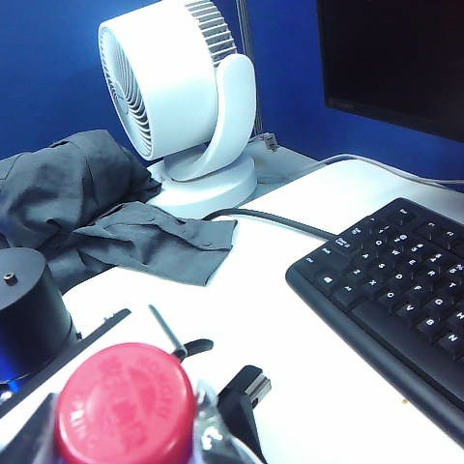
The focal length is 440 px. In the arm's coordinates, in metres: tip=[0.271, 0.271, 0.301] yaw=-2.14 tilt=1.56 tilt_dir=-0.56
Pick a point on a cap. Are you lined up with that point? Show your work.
Cap: pixel (126, 400)
Going straight down, the gripper lands at: (126, 401)
Offset right in the picture ≈ 0.002 m
Offset up in the picture ≈ -0.003 m
Picture right, in the arm's axes = (cos(yaw), sin(yaw)) = (cos(-2.14), sin(-2.14)) = (-0.539, -0.842)
Picture up, in the arm's axes = (-sin(yaw), cos(yaw)) = (0.842, -0.539)
Move = offset right · picture right + offset up · picture up = 0.002 · (-0.539, -0.842) + (-0.003) · (0.842, -0.539) = (-0.004, 0.000) m
New position = tip + move = (0.271, 0.271) + (-0.004, 0.000) = (0.267, 0.271) m
Distance to move = √((-0.004)² + 0.000²) = 0.004 m
Lined up (within 0.02 m)? 0.004 < 0.02, so yes
